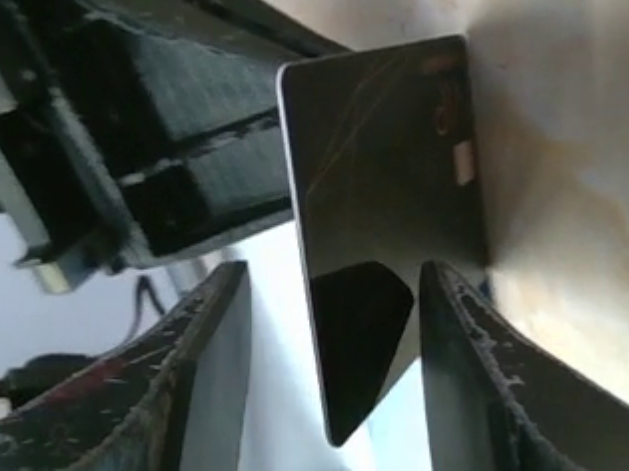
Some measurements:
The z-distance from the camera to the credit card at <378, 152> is 15.4 cm.
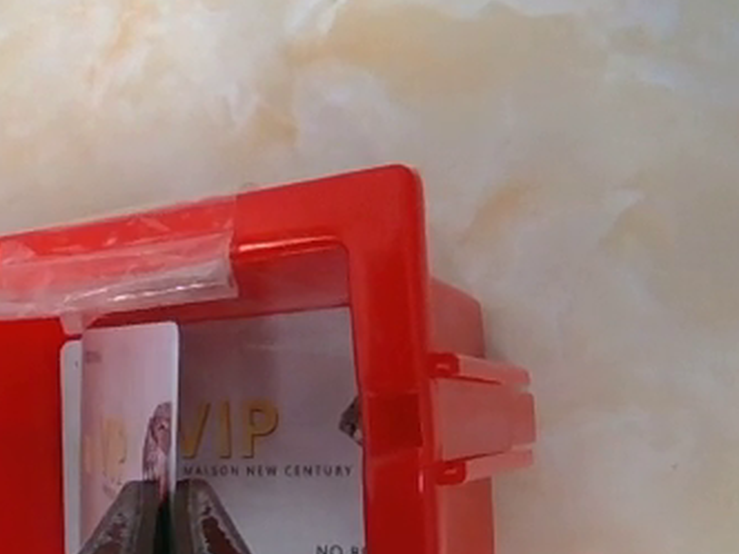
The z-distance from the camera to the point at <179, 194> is 23.9 cm.
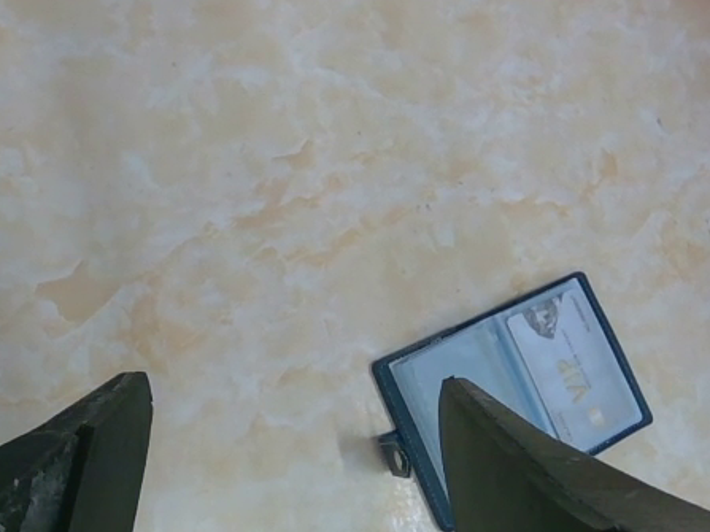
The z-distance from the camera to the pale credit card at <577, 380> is 42.2 cm.
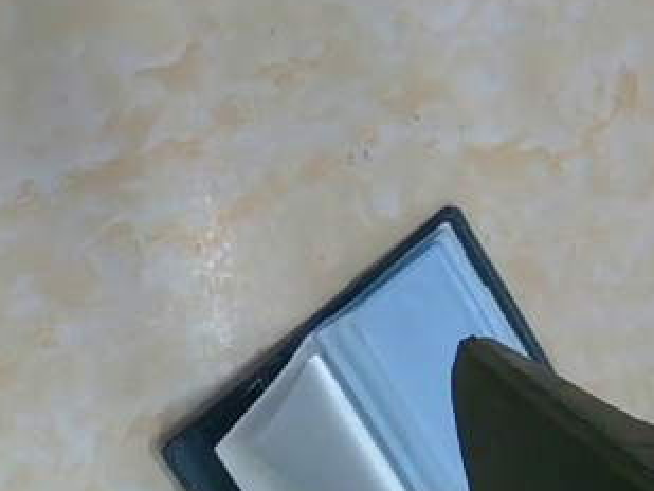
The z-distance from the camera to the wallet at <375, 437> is 35.6 cm.
